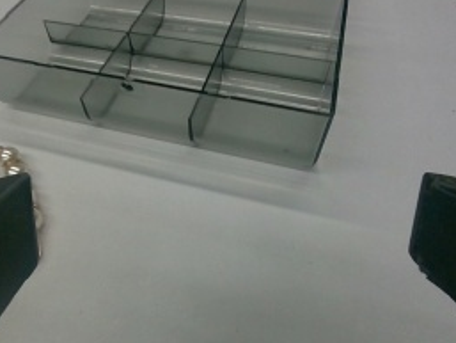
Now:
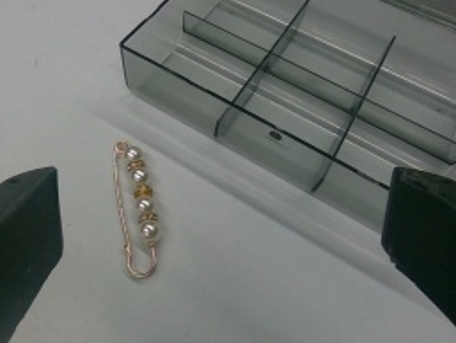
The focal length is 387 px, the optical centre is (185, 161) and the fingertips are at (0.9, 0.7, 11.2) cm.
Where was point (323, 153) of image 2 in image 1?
[190, 90]
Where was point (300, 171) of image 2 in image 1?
[181, 127]
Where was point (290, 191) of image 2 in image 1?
[175, 149]
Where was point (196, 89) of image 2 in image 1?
[55, 70]
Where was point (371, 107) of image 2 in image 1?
[239, 56]
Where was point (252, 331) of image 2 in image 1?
[154, 288]
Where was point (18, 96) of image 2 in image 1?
out of view
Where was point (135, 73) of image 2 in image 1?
[1, 80]
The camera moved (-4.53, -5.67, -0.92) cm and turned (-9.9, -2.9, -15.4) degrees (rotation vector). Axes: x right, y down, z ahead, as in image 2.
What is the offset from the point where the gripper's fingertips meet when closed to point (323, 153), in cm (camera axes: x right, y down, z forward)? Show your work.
Match in image 1: (190, 90)
Lens distortion: small
Corrected for the turn = (190, 90) rotated by (9.9, 2.9, 15.4) degrees = (239, 25)
Shift in y = 25 − 153 = -128 px
Pixels from centre = 25 − 161 = -136 px
Depth = (focal length × move down − pixels from centre × move ahead) ÷ shift = (387 × (-5.67) − (-136) × (-0.92)) ÷ (-128) = (-2194.29 − 125.12) ÷ (-128) = -2319.41 ÷ (-128) = 18.1 cm
Right of the camera = (x − centre x) × depth ÷ focal length = (323 − 185) × 18.1 ÷ 387 = 6.5 cm
Down from the camera = (y − centre y) × depth ÷ focal length = (153 − 161) × 18.1 ÷ 387 = -0.4 cm
Offset = (right, down, depth) − fingertips = (6.5, -0.4, 18.1) − (0.9, 0.7, 11.2) = (5.6, -1.1, 6.9) cm
Between the fingers? no
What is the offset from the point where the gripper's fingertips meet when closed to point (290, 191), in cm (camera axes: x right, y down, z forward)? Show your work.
Match in image 1: (175, 149)
Lens distortion: small
Corrected for the turn = (175, 149) rotated by (9.9, 2.9, 15.4) degrees = (207, 82)
Shift in y = 82 − 191 = -109 px
Pixels from centre = 82 − 161 = -79 px
Depth = (focal length × move down − pixels from centre × move ahead) ÷ shift = (387 × (-5.67) − (-79) × (-0.92)) ÷ (-109) = (-2194.29 − 72.68) ÷ (-109) = -2266.97 ÷ (-109) = 20.8 cm
Right of the camera = (x − centre x) × depth ÷ focal length = (290 − 185) × 20.8 ÷ 387 = 5.6 cm
Down from the camera = (y − centre y) × depth ÷ focal length = (191 − 161) × 20.8 ÷ 387 = 1.6 cm
Offset = (right, down, depth) − fingertips = (5.6, 1.6, 20.8) − (0.9, 0.7, 11.2) = (4.7, 0.9, 9.6) cm
Between the fingers? no
